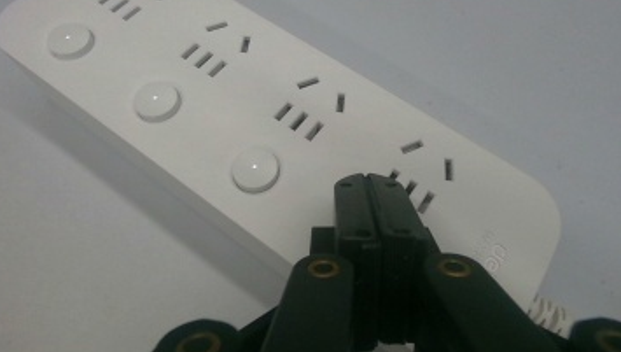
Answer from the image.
the strip at 217,97 depth from viewpoint ... 5 in
the spot at pixel 116,91 depth from viewpoint ... 5 in
the spot at pixel 560,198 camera distance ... 6 in
far object the spot at pixel 258,193 vs the spot at pixel 429,13 ... the spot at pixel 429,13
more distant: the spot at pixel 614,232 or the spot at pixel 149,146 ... the spot at pixel 614,232
depth reading for the spot at pixel 35,323 ... 5 in
